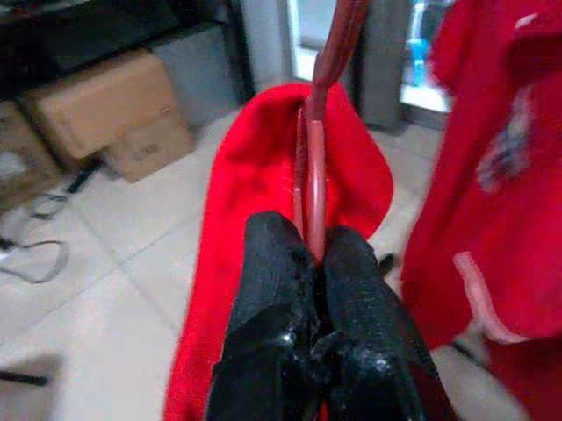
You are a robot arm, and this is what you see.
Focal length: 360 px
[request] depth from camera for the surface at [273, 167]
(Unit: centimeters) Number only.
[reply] 13.9
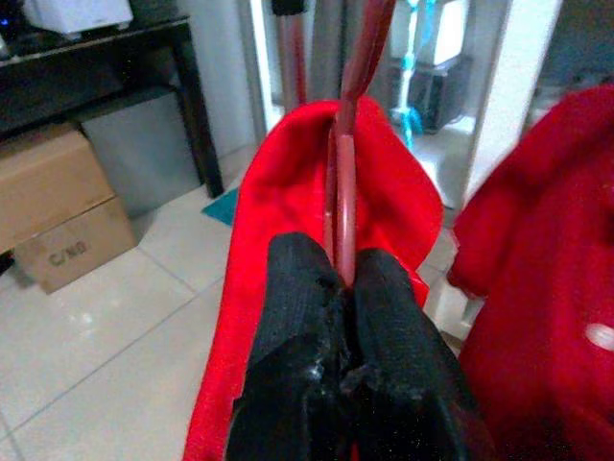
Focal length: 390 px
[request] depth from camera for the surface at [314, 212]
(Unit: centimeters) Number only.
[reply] 14.0
